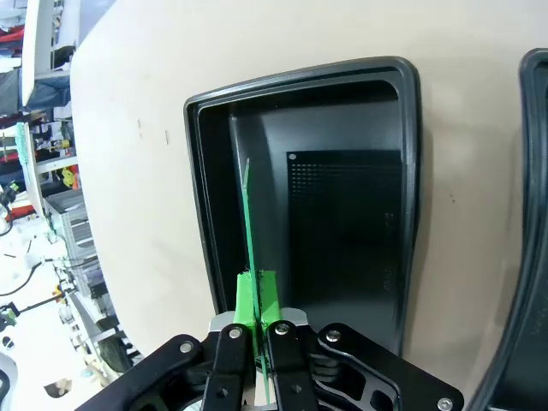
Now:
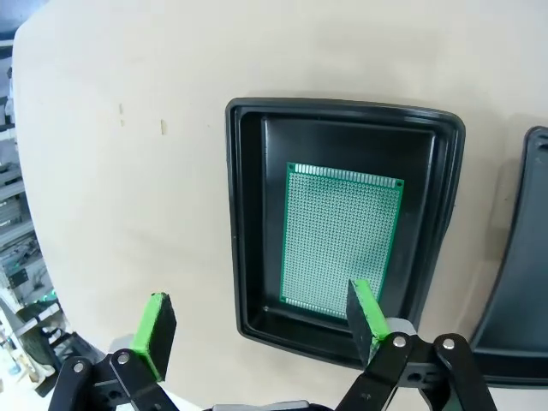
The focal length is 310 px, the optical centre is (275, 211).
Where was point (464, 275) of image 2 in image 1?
[477, 302]
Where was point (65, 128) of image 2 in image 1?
[106, 145]
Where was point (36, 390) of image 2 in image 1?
hidden
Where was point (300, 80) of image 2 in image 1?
[262, 69]
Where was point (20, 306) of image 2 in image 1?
[103, 315]
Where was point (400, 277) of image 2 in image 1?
[390, 300]
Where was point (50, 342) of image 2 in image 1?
[127, 352]
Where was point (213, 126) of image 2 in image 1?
hidden
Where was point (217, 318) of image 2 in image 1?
hidden
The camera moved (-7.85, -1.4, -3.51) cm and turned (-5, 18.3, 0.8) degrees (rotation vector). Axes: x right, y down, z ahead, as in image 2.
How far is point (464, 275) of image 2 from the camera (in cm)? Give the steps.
In image 1: (477, 302)
Lens distortion: too large to triangulate
Estimated depth ≈ 18.7 cm
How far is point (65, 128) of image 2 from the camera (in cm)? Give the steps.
In image 1: (106, 145)
Lens distortion: too large to triangulate
Estimated depth ≈ 30.4 cm
